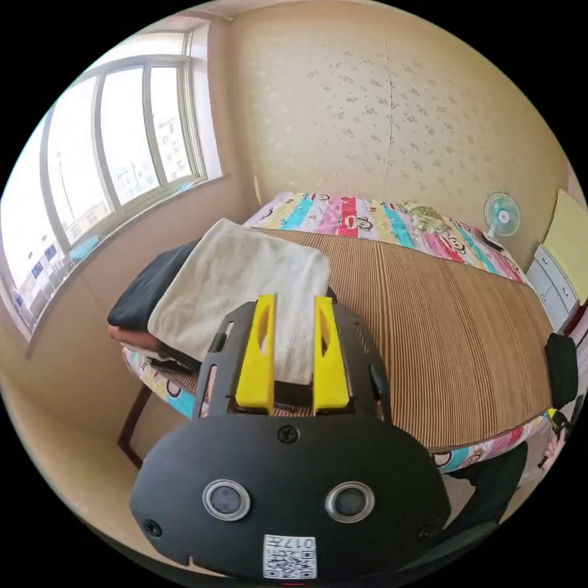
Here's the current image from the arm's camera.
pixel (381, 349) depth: 42 centimetres
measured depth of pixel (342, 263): 67 centimetres
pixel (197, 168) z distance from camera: 106 centimetres
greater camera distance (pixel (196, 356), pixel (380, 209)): Pixel (380, 209)
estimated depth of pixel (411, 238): 79 centimetres
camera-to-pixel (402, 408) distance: 31 centimetres
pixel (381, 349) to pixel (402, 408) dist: 16 centimetres
